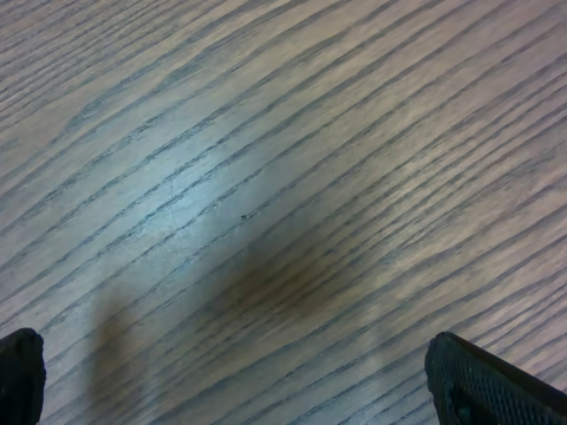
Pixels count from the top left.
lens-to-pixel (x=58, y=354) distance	14 centimetres.
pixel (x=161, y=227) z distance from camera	14 centimetres.
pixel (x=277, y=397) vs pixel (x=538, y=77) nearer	Pixel (x=277, y=397).
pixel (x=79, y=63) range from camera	15 centimetres.
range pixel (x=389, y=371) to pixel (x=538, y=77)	13 centimetres.
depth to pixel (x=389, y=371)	15 centimetres.
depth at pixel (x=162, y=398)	14 centimetres.
